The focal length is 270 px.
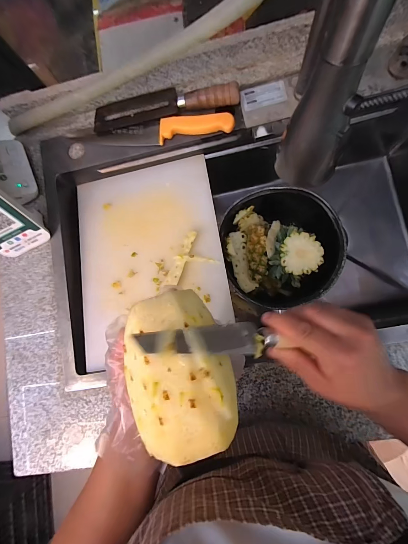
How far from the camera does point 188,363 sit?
0.696ft

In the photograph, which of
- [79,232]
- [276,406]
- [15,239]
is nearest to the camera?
[276,406]

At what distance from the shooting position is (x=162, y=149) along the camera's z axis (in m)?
0.49

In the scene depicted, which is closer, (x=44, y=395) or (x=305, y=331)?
(x=305, y=331)

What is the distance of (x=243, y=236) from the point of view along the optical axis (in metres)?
0.59

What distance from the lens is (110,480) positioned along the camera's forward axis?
10.49 inches

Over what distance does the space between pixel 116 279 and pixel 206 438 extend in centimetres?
35.2

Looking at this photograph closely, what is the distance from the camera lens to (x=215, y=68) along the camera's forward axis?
469 millimetres

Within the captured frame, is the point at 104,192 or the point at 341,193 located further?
the point at 341,193

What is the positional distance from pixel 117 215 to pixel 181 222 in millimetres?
131

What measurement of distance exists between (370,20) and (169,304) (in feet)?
0.72

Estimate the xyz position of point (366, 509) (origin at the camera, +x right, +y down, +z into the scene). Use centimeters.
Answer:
(10.7, 15.5, 17.6)

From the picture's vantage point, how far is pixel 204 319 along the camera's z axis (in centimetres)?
24.5

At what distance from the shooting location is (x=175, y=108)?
463mm

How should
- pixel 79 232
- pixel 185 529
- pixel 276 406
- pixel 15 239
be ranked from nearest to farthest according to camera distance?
pixel 185 529 < pixel 276 406 < pixel 15 239 < pixel 79 232

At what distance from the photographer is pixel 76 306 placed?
490mm

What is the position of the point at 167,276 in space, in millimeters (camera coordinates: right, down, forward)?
(-66, 8, 479)

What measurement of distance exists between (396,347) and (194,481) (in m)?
0.35

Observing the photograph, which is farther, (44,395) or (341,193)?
(341,193)

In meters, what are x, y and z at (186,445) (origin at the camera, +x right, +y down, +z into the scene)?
(-0.014, 0.133, 0.206)

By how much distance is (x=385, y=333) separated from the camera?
406 millimetres

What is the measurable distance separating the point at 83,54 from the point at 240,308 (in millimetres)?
1569

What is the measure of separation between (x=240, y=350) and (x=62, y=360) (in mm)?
380
